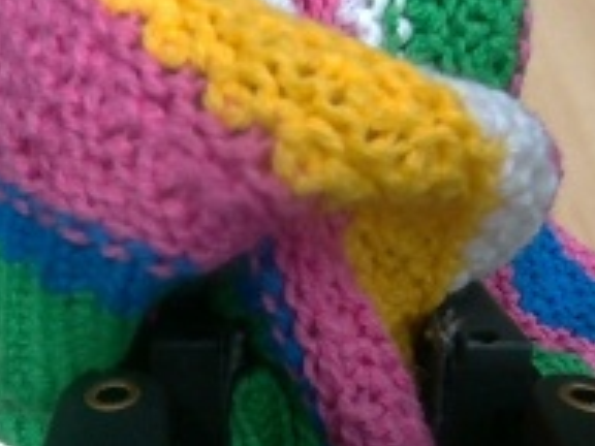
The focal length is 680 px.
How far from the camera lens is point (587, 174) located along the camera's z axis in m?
0.369

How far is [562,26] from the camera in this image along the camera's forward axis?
40.1 centimetres

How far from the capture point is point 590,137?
0.378 m

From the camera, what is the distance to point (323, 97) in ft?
0.204

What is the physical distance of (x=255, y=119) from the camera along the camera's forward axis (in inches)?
2.47

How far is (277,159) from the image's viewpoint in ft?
0.207

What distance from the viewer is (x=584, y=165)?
1.214ft
